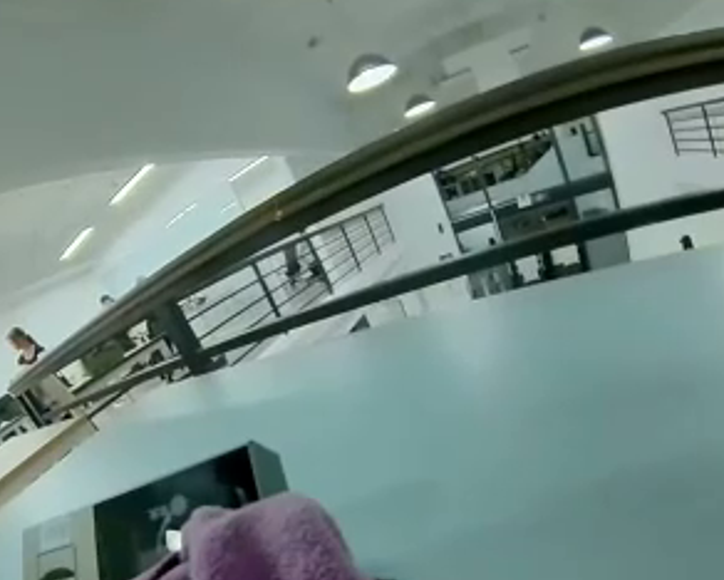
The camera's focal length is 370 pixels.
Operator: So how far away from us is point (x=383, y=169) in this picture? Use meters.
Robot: Maybe 0.620 meters.
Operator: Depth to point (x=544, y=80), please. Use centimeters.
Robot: It's 51.7 centimeters away.
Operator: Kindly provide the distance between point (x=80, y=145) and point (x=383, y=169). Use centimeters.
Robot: ~279.5 centimeters
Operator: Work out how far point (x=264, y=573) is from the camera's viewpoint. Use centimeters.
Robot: I'd estimate 5.9 centimeters.
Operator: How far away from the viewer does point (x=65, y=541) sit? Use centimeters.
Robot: It's about 11.8 centimeters away.
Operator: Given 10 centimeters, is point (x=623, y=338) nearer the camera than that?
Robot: no
